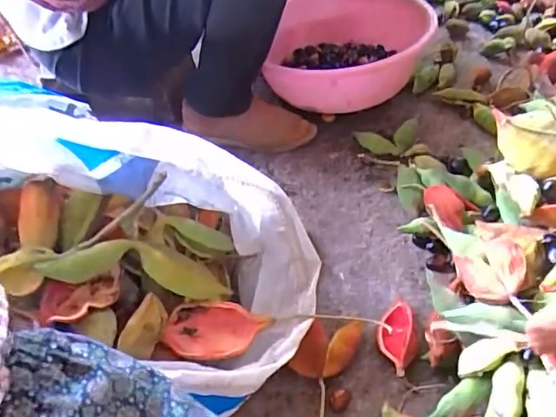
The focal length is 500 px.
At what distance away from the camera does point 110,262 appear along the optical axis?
516 millimetres

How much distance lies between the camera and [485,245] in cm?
52.3

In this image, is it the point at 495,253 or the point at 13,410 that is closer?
the point at 13,410

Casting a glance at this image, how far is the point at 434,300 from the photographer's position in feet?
1.732

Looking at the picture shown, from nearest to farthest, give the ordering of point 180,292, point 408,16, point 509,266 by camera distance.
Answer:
point 509,266 → point 180,292 → point 408,16

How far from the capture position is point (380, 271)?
66.1 centimetres

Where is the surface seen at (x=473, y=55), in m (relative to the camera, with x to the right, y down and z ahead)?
(0.389, -0.302, 0.949)

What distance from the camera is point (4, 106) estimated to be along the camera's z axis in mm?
501

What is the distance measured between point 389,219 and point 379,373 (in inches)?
9.19

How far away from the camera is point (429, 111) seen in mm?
846

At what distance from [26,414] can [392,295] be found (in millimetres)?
511

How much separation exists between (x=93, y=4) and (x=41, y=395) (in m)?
0.627

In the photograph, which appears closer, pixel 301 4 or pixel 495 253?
pixel 495 253

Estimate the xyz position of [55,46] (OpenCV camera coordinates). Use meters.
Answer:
(-0.296, -0.220, 0.709)

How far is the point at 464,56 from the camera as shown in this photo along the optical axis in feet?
3.056

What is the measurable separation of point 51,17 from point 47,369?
2.022 feet

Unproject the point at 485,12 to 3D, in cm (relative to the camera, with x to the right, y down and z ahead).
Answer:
(43.9, -41.2, 100.5)

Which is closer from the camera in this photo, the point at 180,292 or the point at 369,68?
the point at 180,292

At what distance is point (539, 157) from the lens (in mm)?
524

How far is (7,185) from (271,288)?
11.67 inches

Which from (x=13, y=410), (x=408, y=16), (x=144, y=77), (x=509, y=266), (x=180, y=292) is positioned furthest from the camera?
(x=408, y=16)

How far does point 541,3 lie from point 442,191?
59.8 centimetres

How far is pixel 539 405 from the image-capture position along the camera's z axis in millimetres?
428
